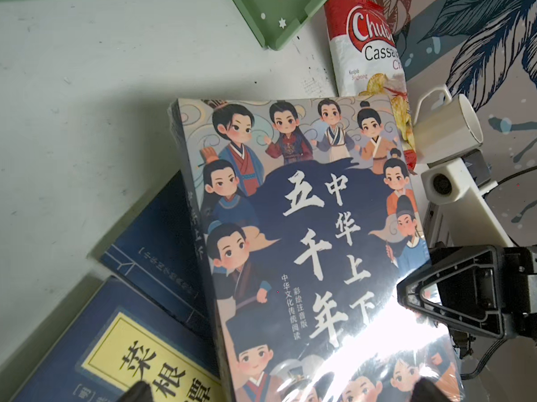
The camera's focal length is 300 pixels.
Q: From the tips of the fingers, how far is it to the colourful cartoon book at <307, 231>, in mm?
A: Right now, the colourful cartoon book at <307, 231> is 124 mm from the gripper tips.
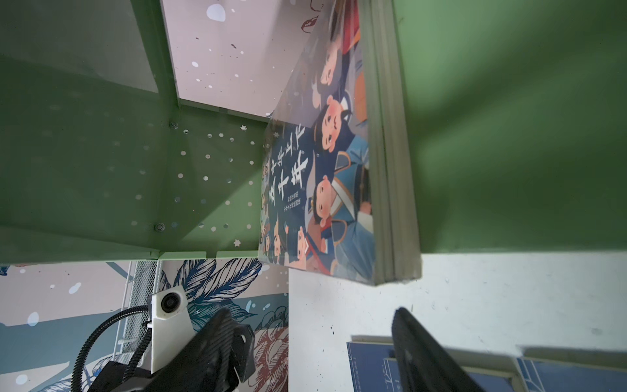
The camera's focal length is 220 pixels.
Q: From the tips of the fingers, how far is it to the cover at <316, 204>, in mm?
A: Right now, the cover at <316, 204> is 65 mm from the gripper tips.
